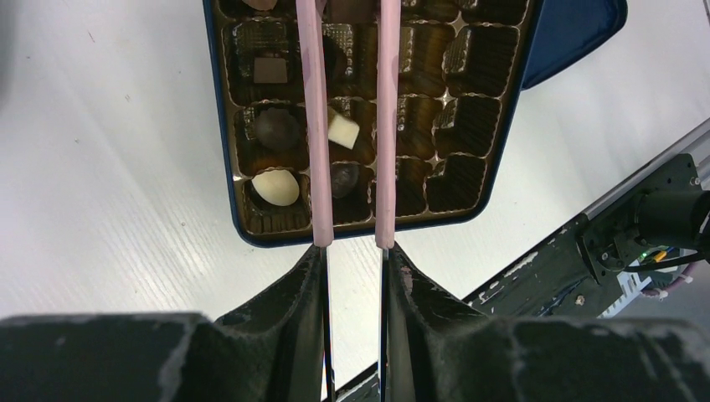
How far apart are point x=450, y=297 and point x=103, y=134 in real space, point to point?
Approximately 26.3 cm.
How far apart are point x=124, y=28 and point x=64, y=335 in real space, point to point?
Approximately 28.7 cm.
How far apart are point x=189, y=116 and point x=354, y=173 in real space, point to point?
Approximately 13.6 cm.
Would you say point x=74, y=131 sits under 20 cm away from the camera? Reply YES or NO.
NO.
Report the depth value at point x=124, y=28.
Approximately 24.7 cm.
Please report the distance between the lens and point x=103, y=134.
Approximately 24.6 cm.
